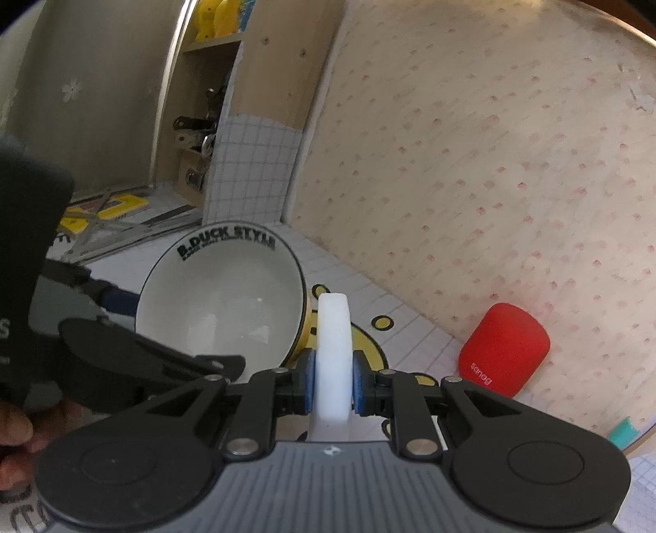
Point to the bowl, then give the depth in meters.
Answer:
(221, 303), 0.216 meters

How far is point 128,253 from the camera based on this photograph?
0.946 ft

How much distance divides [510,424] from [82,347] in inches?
5.42

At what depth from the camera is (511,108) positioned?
9.12 inches

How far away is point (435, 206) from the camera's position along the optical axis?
0.325 m

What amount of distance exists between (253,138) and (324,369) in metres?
0.339

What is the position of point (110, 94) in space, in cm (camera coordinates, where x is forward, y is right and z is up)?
(31.1, -35.0, 30.0)

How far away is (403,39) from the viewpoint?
0.277 metres

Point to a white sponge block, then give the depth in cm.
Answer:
(334,356), 12.7 cm

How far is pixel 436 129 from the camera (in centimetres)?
29.3

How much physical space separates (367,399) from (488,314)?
0.226 metres

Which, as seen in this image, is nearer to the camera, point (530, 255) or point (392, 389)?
point (392, 389)

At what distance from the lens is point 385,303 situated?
0.366 metres

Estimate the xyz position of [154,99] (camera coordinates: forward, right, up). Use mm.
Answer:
(393, -311, 325)

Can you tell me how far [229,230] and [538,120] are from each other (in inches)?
12.02

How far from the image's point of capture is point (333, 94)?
362mm

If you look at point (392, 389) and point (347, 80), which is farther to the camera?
point (347, 80)

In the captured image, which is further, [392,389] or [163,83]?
[163,83]

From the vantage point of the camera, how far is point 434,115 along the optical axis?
11.33 inches
